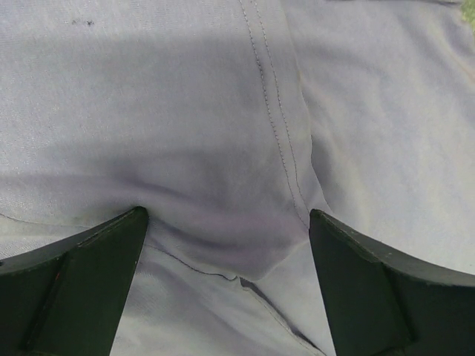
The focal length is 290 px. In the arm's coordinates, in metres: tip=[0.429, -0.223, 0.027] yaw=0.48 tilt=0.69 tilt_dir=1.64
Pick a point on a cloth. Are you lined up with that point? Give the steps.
Cloth: at (230, 116)
Spot straight below the gripper: (217, 205)
Error right in the image ≈ 0.006 m
Error up in the image ≈ 0.049 m
Image right, in the arm's axes = (cos(yaw), sin(yaw)) = (cos(0.48), sin(0.48)) = (0.887, 0.462)
Image up, in the arm's axes = (-sin(yaw), cos(yaw)) = (-0.462, 0.887)
Move = error right × image right + error up × image up = 0.006 × (0.887, 0.462) + 0.049 × (-0.462, 0.887) = (-0.017, 0.046) m
Target = tip + move = (0.429, -0.223) + (-0.017, 0.046) = (0.412, -0.177) m
Length of the move = √((-0.017)² + 0.046²) = 0.049 m
Lined up (within 0.02 m)? 0.049 ≥ 0.02, so no
